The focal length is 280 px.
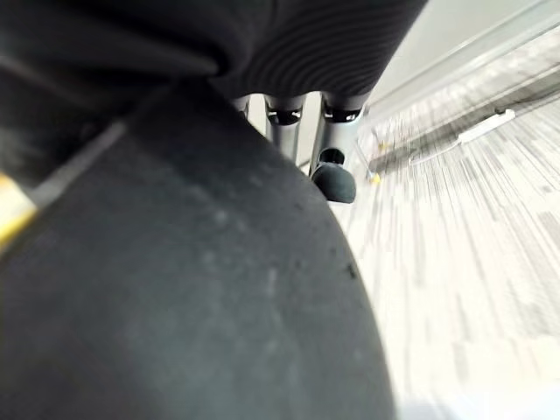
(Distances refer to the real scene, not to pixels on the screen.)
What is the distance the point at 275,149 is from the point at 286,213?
0.019 metres

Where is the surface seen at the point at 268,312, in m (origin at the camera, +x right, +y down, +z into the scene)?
(0.000, 0.017, 0.054)

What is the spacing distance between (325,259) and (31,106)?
0.061 meters

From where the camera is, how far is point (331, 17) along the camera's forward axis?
63mm

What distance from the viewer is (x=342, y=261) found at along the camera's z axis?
0.070 m

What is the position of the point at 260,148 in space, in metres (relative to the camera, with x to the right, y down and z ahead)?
(-0.002, -0.019, 0.071)

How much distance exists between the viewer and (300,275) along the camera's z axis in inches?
2.42

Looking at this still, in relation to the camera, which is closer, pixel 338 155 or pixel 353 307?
pixel 353 307

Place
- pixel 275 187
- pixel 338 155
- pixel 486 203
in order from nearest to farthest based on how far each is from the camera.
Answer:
pixel 275 187
pixel 338 155
pixel 486 203

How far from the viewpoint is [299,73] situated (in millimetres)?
85

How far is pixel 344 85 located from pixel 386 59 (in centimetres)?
1.5

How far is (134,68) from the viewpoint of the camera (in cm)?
4.7

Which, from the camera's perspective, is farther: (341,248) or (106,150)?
(341,248)

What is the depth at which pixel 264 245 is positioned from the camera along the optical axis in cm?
6.0

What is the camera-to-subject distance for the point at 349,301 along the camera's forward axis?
66mm

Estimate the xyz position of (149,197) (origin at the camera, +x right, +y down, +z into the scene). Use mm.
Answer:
(-23, -5, 53)

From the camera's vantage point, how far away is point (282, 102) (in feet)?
0.399

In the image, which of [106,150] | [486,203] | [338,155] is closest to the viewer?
[106,150]

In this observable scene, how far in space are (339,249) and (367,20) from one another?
0.182 ft

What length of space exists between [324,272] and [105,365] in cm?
4.6

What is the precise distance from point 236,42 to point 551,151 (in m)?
1.067

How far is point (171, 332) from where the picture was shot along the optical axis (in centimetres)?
4.6
